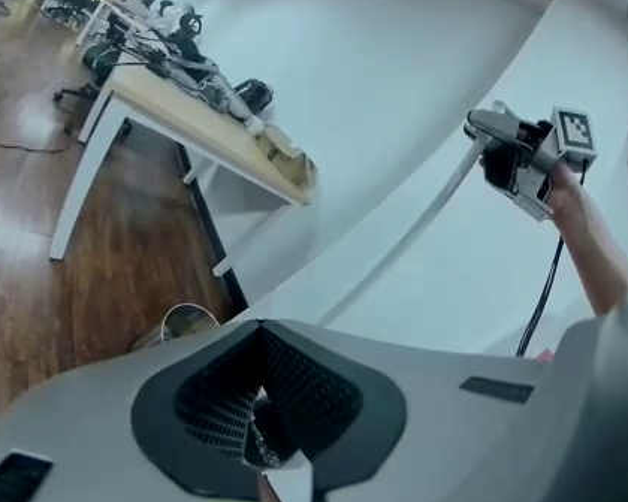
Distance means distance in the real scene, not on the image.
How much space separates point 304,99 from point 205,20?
11.329 feet

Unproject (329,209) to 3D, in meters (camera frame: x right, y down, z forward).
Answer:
(0.082, -0.204, 1.135)

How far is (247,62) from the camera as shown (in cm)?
156.0

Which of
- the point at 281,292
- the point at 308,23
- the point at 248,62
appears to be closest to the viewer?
the point at 281,292

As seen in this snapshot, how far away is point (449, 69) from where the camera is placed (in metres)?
0.897

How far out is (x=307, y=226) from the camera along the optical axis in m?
1.176

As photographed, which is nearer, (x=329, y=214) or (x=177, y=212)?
(x=329, y=214)

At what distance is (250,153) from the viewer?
0.827 meters

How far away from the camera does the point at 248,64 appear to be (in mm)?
1542

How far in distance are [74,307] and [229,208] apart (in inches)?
42.32

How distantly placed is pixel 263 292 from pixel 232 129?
34.50 inches

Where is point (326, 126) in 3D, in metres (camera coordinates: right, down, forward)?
(0.097, -0.705, 1.175)

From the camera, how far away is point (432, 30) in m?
0.919

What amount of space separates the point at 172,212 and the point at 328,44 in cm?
165.6

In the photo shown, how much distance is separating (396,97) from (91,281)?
66.00 inches

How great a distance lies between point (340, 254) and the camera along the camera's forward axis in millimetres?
835

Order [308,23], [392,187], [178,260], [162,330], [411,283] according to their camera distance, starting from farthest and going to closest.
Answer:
[308,23] > [178,260] > [392,187] > [411,283] > [162,330]

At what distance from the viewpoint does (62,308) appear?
0.493m

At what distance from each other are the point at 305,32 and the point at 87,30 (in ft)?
9.363

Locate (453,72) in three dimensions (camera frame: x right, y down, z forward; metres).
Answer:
(0.781, -0.855, 0.888)

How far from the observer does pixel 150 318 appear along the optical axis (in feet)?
2.641

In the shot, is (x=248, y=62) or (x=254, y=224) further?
(x=248, y=62)

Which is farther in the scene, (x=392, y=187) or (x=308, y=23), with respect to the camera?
(x=308, y=23)
